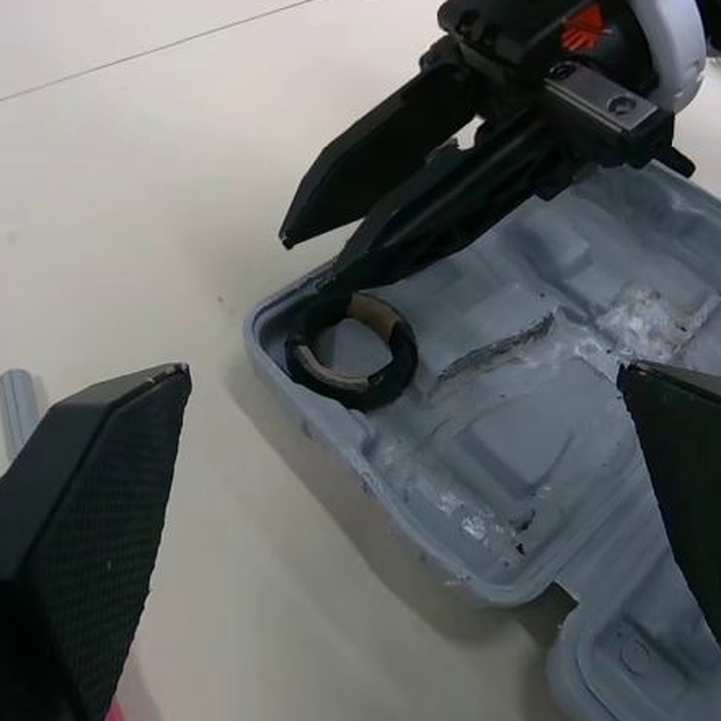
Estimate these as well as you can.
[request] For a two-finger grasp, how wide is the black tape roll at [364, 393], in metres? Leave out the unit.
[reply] 0.043
